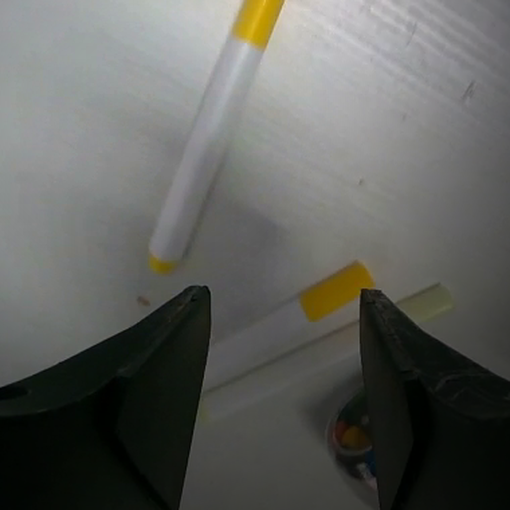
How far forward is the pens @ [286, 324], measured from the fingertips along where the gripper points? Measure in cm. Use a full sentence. In the gripper's forward direction, the gap from the tips to the pens @ [286, 324] measures 3 centimeters.
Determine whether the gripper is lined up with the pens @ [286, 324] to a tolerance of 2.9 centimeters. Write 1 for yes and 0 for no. 0
